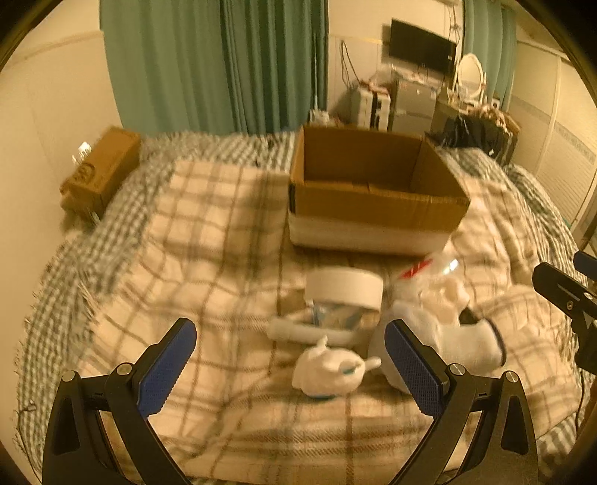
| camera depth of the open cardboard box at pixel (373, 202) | 19.9 cm |
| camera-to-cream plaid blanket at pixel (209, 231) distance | 30.4 cm |
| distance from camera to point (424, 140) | 28.6 cm |
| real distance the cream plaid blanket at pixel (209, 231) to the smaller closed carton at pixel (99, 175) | 33.9 cm |
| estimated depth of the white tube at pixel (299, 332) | 20.1 cm |
